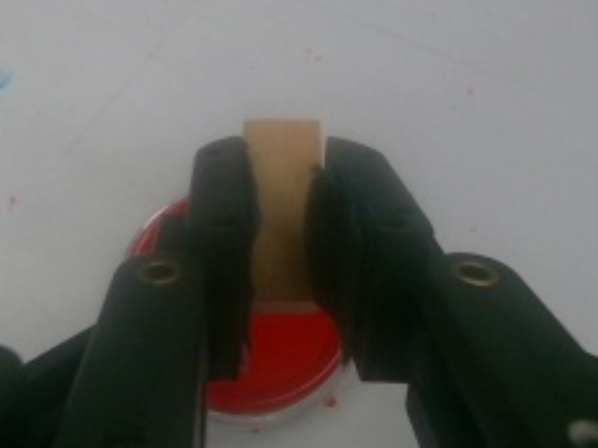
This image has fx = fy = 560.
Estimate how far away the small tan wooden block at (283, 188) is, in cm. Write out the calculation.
True size ≈ 3.2 cm
Edge pixels: (283, 119), (283, 305)
Apparent size = 305 - 119 = 186 px
Distance = focal length * true size / apparent size = 560 * 3.2 / 186 = 9.6 cm
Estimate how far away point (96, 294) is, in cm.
18.9
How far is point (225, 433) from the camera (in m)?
0.17
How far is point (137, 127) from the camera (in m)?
0.23
